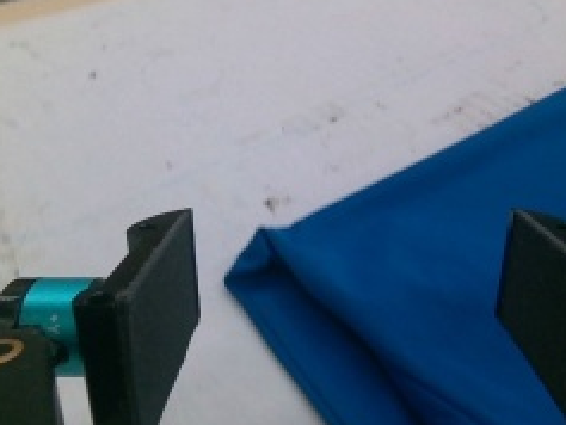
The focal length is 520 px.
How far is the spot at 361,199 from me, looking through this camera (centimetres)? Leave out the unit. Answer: 24.6
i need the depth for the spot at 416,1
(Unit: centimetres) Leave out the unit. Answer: 40.6
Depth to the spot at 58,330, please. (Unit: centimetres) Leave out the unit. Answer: 7.9
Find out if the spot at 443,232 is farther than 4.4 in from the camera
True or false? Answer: True.
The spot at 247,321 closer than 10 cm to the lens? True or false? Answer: False.
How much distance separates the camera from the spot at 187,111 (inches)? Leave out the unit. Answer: 11.8
